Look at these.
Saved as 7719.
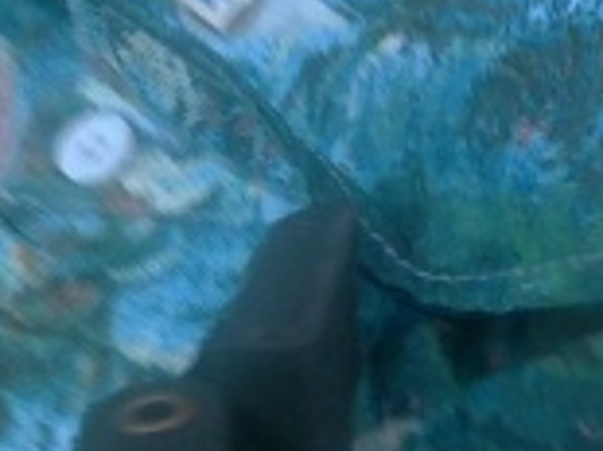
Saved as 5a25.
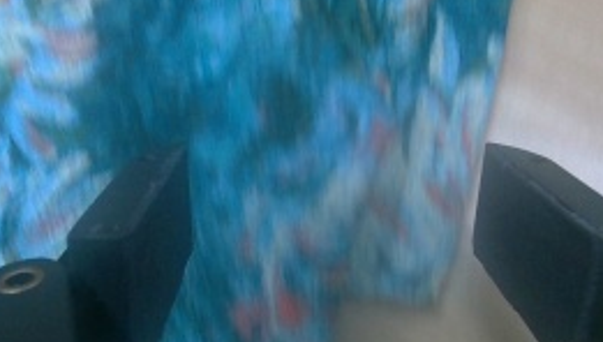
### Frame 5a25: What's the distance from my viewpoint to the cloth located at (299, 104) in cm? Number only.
15.4

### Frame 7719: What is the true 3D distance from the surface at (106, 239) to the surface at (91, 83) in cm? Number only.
3.2

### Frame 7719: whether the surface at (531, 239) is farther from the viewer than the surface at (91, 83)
No

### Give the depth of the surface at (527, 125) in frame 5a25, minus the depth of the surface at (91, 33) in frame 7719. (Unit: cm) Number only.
-2.1

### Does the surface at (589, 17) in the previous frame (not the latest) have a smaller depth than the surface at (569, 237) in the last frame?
No

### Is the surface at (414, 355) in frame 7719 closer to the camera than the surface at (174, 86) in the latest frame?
Yes

